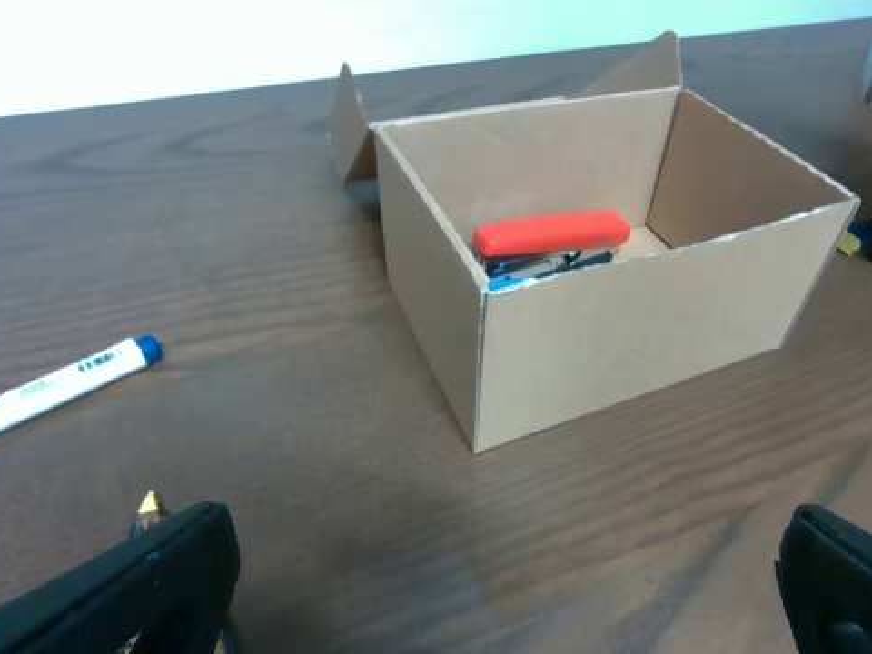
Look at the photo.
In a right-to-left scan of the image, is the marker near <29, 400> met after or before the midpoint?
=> After.
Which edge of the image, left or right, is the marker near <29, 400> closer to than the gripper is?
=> Left.
